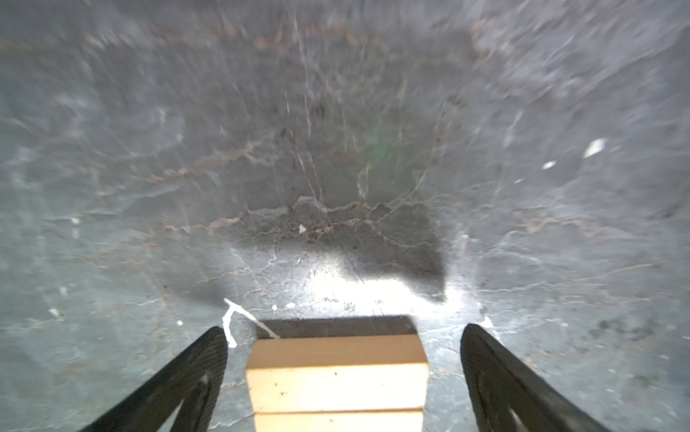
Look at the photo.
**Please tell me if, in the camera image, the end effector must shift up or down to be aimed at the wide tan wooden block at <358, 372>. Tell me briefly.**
Down, in the camera frame.

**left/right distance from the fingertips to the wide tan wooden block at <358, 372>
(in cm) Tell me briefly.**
0.6 cm right or so.

